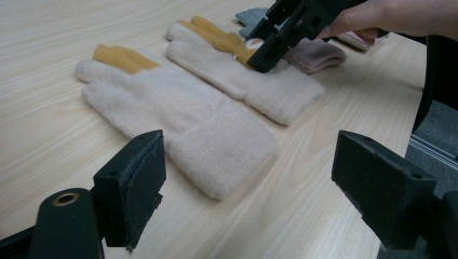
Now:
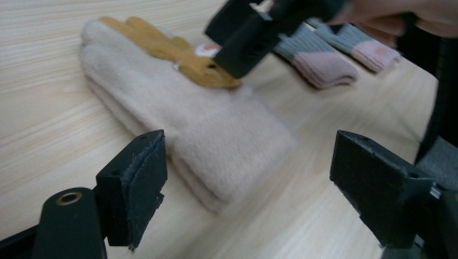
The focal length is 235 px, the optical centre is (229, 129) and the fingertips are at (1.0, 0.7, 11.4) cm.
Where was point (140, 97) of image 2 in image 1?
[137, 111]
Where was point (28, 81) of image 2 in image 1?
[32, 106]
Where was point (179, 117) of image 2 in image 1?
[175, 122]
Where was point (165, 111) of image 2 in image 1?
[163, 117]
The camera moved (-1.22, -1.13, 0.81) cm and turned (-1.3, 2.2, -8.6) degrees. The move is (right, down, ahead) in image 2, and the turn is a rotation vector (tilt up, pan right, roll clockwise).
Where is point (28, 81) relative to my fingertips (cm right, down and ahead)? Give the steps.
Same point in image 1: (32, 106)
Lens distortion: small
Corrected for the turn = (32, 106) rotated by (1.3, -2.2, 8.6) degrees = (22, 69)
Parallax in y = 69 - 81 = -12 px
Pixels from centre = 69 - 129 = -60 px
Depth = (focal length * move down - pixels from centre * move ahead) / parallax = (235 * (-1.13) - (-60) * 0.81) / (-12) = (-265.55 - (-48.6)) / (-12) = -216.95 / (-12) = 18.1 cm
Right of the camera: about -15.6 cm
Down from the camera: about -3.8 cm
From the fingertips = (right, down, depth) - fingertips = (-15.6, -3.8, 18.1) - (1.0, 0.7, 11.4) = (-16.6, -4.5, 6.7) cm
Is that point where the fingertips would close? no
